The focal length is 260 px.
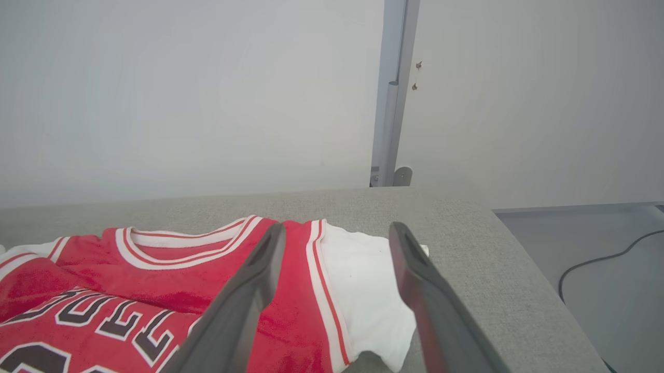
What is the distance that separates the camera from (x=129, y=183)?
1.665 feet

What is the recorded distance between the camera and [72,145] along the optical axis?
448 millimetres

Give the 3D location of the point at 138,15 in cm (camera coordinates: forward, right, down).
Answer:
(35.2, -27.4, -24.3)

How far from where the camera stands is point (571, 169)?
63.8 centimetres

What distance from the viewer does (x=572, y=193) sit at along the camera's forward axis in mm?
689

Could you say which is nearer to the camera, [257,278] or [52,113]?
[257,278]

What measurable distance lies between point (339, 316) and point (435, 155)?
1.483 feet

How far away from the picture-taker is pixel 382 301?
0.255m

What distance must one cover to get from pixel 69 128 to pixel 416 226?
599 millimetres

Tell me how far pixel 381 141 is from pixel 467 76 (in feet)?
0.655

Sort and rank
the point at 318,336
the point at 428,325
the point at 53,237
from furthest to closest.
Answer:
the point at 53,237
the point at 318,336
the point at 428,325

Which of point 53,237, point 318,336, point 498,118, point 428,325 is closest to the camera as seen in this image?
point 428,325

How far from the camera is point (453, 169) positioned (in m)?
0.606

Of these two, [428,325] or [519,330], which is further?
[519,330]

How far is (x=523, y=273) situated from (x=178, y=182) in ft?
1.932

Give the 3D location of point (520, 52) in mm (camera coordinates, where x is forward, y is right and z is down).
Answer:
(462, 353, -248)

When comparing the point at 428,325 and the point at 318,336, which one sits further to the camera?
the point at 318,336

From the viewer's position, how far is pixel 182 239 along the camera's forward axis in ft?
1.028

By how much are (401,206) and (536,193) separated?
1.777 ft

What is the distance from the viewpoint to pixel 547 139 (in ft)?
1.884

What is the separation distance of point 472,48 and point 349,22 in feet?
0.762

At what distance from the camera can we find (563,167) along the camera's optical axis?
631mm

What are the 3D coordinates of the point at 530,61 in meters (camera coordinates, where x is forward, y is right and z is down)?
(0.472, 0.380, -0.236)
